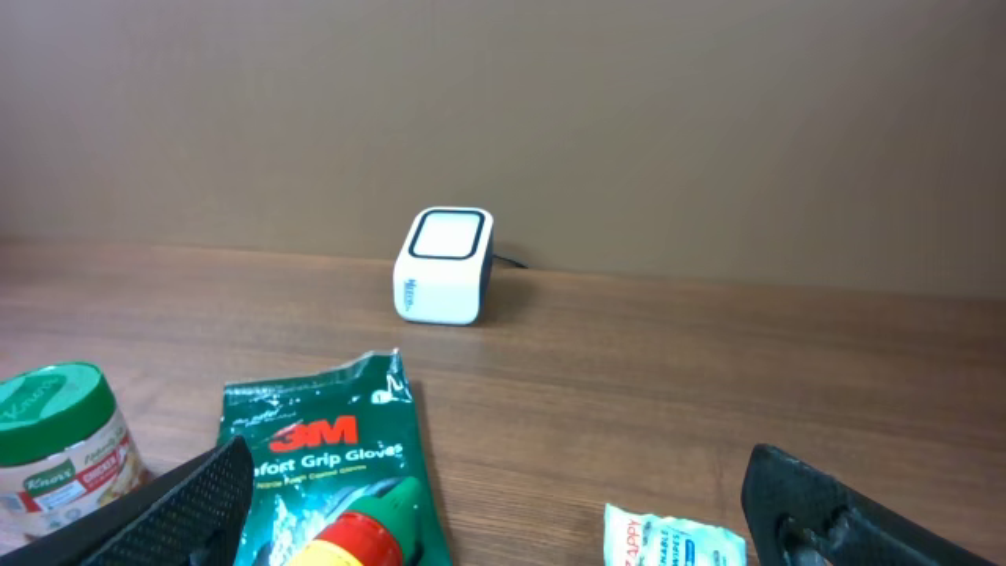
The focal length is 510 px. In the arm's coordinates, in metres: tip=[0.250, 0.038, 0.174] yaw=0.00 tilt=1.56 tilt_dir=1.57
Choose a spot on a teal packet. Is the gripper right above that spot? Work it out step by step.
Teal packet: pixel (648, 540)
Spot straight below the gripper: below the picture
Error right in the picture ~ 0.072 m
Error up in the picture ~ 0.102 m
Picture right, in the arm's axes = (cos(yaw), sin(yaw)) = (cos(0.00), sin(0.00)) = (1.000, 0.000)
Picture up, in the arm's axes = (-sin(yaw), cos(yaw)) = (0.000, 1.000)
Move = error right * picture right + error up * picture up = 0.072 * (1.000, 0.000) + 0.102 * (0.000, 1.000) = (0.072, 0.102) m
Target = tip + move = (0.250, 0.038) + (0.072, 0.102) = (0.322, 0.140) m
Distance to move = sqrt(0.072**2 + 0.102**2) = 0.125 m
Lined up (within 0.02 m)? 0.125 >= 0.02, so no
